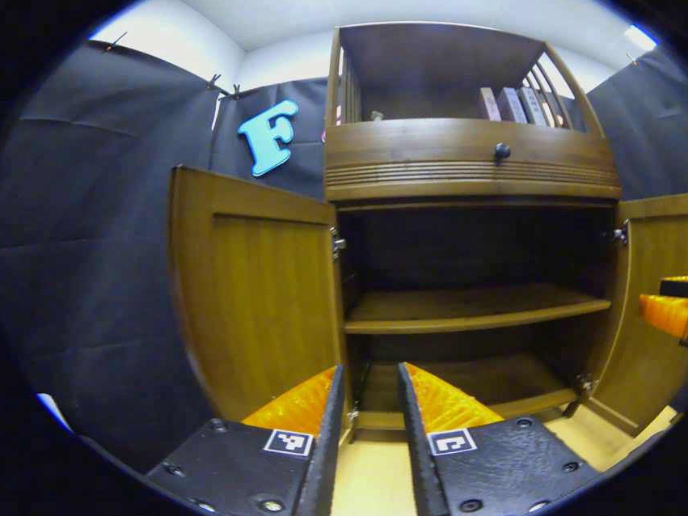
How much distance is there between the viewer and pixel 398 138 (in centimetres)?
35.2

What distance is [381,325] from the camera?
400 mm

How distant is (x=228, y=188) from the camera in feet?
0.68

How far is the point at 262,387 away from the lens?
8.83 inches

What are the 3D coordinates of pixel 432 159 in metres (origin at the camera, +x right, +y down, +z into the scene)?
(0.127, -0.166, 0.341)

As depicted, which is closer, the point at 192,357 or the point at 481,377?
the point at 192,357

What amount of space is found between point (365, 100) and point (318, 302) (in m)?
0.64

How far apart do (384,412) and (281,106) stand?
111.8 centimetres

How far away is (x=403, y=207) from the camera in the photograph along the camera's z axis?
366 millimetres

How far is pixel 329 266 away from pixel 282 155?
661mm

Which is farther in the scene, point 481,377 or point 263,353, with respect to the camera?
point 481,377

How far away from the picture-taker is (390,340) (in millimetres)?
713

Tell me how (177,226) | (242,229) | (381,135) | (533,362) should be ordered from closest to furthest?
(177,226)
(242,229)
(381,135)
(533,362)

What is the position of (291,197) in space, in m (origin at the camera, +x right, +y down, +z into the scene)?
(-0.061, -0.077, 0.284)

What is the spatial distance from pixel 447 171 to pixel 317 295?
0.27m

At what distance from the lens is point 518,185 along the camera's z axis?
306 millimetres

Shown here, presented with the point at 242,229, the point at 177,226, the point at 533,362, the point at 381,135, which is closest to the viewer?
the point at 177,226

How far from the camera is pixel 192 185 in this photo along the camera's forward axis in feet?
0.57

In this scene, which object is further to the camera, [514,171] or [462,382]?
[462,382]

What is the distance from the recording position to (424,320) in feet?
1.31

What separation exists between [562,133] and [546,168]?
0.10 meters

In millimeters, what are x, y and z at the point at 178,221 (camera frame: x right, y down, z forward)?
(-126, -30, 165)

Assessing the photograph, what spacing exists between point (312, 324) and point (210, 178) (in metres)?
0.23
